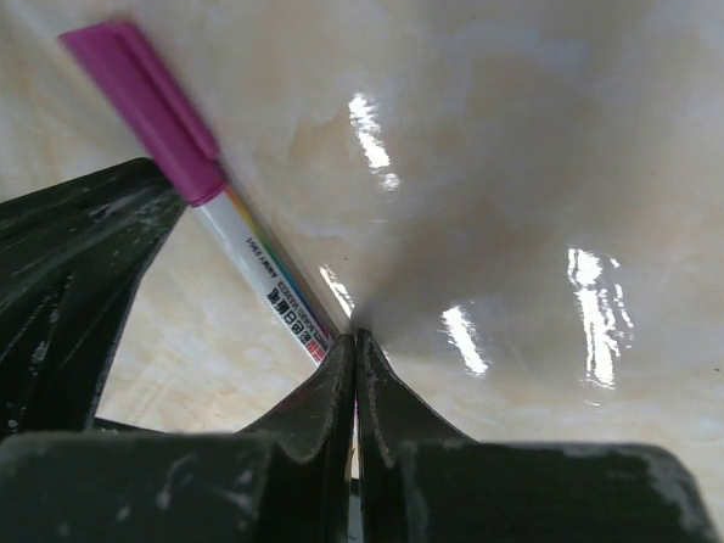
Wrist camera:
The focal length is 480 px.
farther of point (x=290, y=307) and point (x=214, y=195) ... point (x=290, y=307)
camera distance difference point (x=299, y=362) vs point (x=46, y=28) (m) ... 0.066
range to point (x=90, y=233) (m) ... 0.105
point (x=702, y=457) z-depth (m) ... 0.124
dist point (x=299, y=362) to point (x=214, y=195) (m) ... 0.080
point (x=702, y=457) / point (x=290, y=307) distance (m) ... 0.119
